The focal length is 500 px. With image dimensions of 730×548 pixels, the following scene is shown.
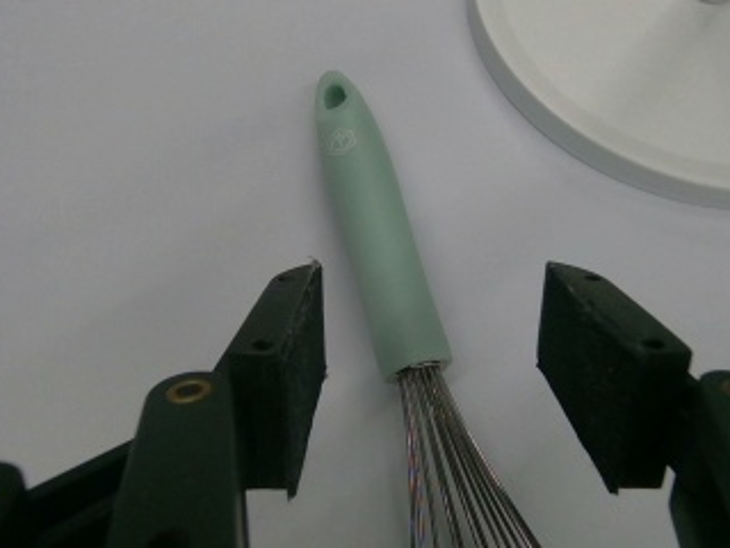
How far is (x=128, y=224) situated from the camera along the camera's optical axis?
0.19 m

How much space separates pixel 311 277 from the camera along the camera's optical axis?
10.0 cm

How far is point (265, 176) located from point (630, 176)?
14.1 centimetres

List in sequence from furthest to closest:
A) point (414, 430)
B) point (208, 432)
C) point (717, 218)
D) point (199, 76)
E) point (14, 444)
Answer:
1. point (199, 76)
2. point (717, 218)
3. point (14, 444)
4. point (414, 430)
5. point (208, 432)

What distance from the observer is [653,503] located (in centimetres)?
14.9

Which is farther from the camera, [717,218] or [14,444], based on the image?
[717,218]

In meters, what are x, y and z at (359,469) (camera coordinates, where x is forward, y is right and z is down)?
(0.155, -0.002, 0.061)

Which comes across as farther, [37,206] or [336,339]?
[37,206]

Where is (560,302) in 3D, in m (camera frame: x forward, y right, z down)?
(0.093, 0.037, 0.005)

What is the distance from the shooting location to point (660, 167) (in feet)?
0.59

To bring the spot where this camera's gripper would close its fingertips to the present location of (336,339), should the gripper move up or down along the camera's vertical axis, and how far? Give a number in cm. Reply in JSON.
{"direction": "down", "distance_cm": 2.0}

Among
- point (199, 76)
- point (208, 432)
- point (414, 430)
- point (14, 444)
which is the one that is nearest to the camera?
point (208, 432)

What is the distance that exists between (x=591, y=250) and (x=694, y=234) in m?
0.04

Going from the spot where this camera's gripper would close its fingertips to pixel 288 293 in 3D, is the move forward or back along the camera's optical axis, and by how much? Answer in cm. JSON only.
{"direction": "back", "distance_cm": 2.0}

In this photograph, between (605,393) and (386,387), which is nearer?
(605,393)

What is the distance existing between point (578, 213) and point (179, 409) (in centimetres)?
16.6

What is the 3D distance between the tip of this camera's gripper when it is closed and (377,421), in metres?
0.07

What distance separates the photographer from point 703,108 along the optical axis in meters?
0.19

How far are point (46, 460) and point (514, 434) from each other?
0.15 meters

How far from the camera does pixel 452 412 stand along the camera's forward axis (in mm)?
137

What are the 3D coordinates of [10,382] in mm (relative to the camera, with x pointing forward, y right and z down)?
(168, -119, 36)

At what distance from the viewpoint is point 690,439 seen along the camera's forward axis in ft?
0.22

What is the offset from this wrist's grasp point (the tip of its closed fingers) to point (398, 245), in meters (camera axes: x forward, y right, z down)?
(0.044, -0.003, -0.011)

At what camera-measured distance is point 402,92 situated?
208mm

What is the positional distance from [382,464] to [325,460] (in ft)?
0.06

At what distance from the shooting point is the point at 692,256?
0.18 m
